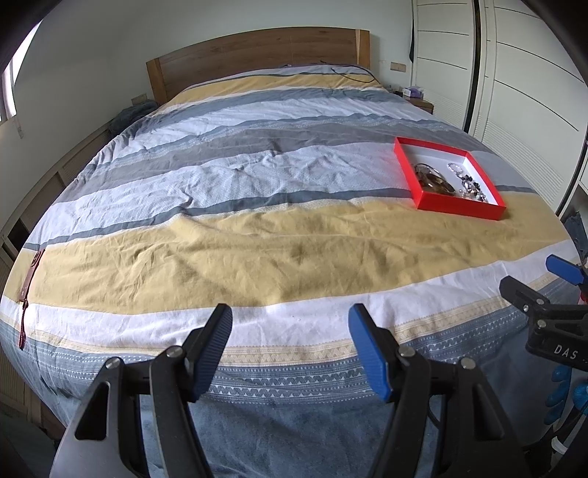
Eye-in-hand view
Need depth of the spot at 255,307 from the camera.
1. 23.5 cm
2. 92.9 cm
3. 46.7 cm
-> 1.
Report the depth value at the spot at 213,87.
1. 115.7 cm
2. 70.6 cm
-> 1.
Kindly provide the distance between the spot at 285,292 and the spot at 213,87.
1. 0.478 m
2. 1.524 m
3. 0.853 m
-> 2.
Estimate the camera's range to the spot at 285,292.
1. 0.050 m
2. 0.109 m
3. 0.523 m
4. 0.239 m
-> 4.
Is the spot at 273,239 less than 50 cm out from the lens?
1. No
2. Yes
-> 2.
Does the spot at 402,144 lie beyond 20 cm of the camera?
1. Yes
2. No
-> 1.
